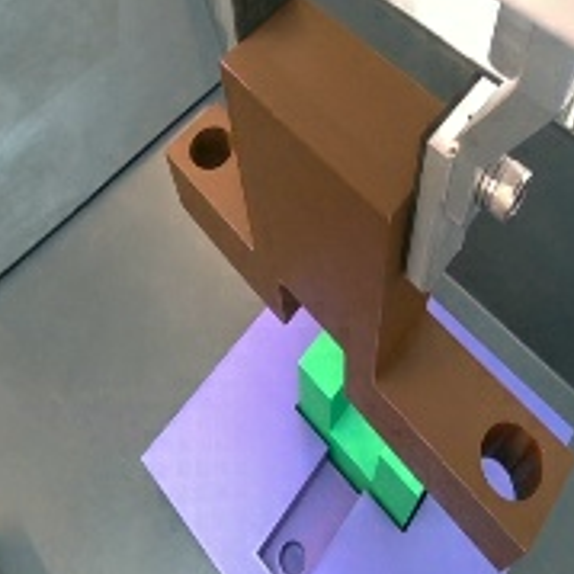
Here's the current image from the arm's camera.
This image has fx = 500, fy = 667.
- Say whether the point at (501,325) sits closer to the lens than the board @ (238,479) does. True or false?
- False.
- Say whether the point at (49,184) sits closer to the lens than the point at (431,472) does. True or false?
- False.
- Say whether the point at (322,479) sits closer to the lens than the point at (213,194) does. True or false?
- False.
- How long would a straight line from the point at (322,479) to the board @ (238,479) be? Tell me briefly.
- Straight-line distance, the point at (322,479) to the board @ (238,479): 6.4cm.
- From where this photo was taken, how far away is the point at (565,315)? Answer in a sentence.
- The point at (565,315) appears at a camera distance of 41.4cm.
